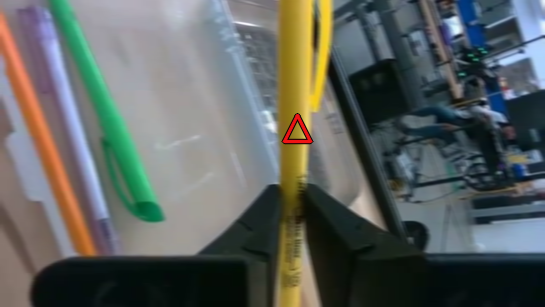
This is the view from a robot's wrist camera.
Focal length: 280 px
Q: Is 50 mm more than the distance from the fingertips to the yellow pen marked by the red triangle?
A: Yep
